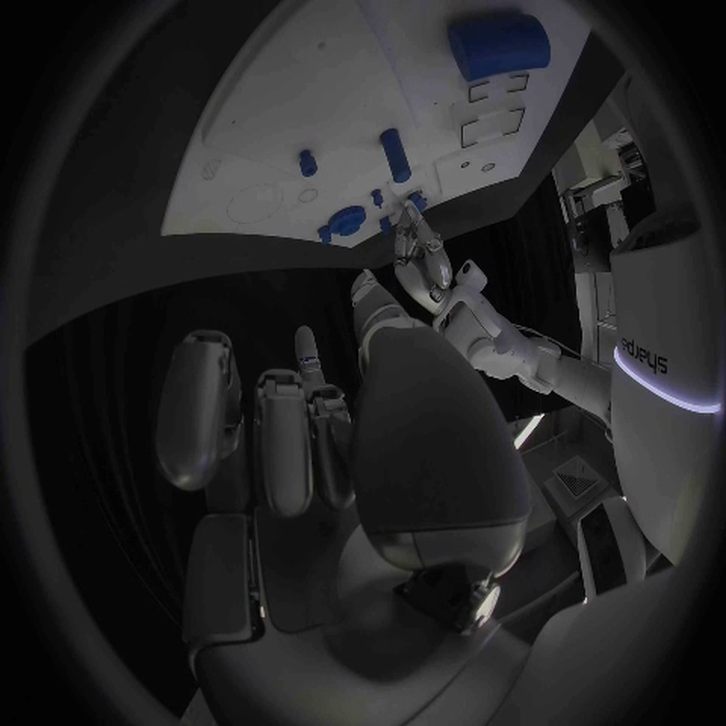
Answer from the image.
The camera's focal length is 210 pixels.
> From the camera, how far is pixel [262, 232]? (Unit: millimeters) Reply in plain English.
240 millimetres or so.
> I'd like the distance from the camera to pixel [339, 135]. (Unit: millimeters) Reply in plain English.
Somewhere near 120 millimetres.
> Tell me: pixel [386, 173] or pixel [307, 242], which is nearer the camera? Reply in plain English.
The nearer one is pixel [386, 173].
